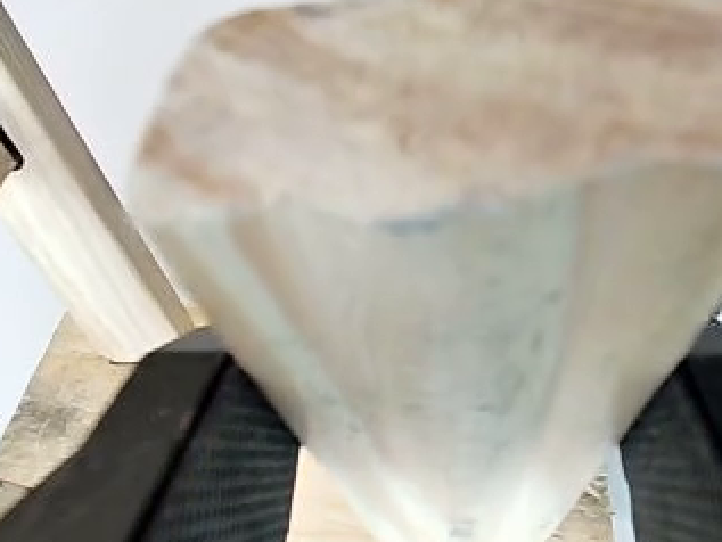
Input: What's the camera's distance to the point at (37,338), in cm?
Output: 36.3
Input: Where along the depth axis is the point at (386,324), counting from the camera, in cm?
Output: 6.2
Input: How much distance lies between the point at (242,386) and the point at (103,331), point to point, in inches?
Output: 9.5
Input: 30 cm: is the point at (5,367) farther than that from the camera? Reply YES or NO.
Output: YES.
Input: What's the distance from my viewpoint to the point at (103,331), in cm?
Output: 29.7
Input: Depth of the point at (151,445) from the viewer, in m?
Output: 0.065
